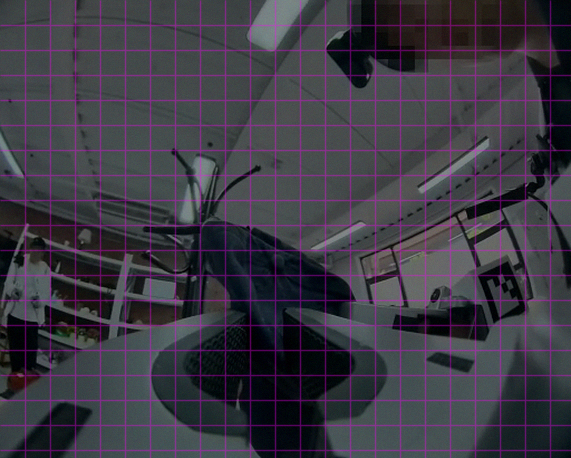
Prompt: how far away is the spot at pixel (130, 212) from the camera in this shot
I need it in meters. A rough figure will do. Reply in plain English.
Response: It's about 2.0 meters away.

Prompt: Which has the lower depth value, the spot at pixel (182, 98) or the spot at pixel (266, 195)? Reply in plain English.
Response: The spot at pixel (182, 98) is closer to the camera.

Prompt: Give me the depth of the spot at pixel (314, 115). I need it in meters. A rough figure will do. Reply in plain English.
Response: Its depth is about 1.4 meters.

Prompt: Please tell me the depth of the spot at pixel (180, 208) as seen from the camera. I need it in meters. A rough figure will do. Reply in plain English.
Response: The camera is 2.5 meters from the spot at pixel (180, 208).

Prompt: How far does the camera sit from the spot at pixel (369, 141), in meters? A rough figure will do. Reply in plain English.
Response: The depth is 1.7 meters.

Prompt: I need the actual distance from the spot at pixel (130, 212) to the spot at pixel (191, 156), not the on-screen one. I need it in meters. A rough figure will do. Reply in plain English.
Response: About 1.5 meters apart.

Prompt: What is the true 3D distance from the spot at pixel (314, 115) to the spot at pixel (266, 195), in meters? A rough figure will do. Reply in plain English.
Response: It comes to 1.3 meters.

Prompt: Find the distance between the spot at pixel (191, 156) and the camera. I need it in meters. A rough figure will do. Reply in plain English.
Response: Somewhere near 1.7 meters.

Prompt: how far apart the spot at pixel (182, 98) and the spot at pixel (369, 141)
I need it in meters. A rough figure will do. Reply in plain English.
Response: They're about 2.0 meters apart.

